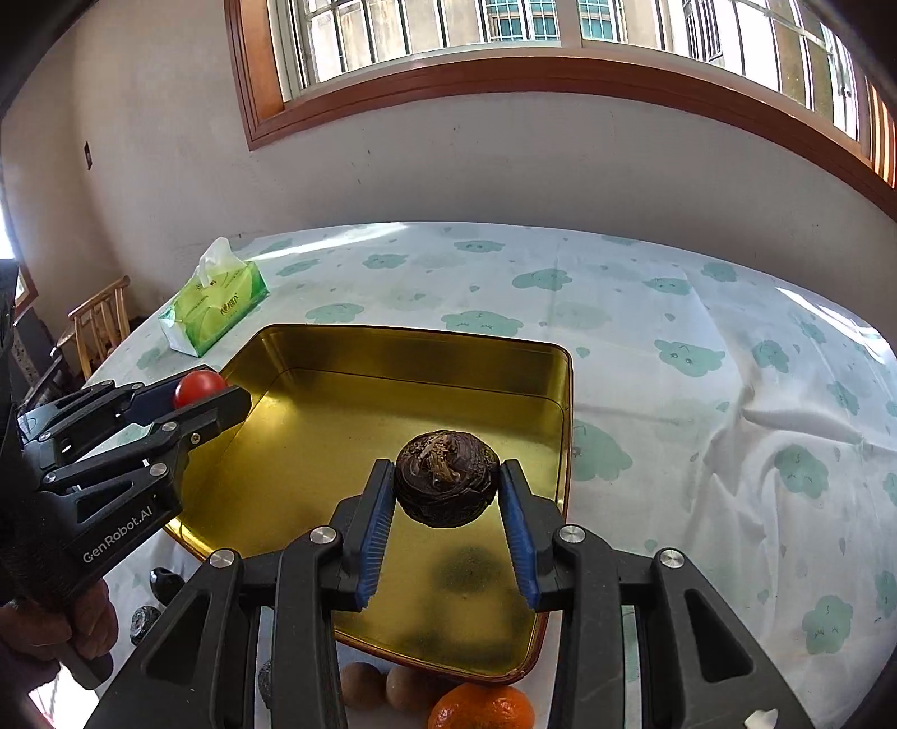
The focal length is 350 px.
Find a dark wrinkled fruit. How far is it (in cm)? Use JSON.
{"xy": [447, 483], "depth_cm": 10.6}
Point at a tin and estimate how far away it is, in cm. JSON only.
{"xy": [392, 354], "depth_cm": 24.1}
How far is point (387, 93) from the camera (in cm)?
46.5
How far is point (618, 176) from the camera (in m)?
0.440
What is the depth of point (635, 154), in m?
0.400
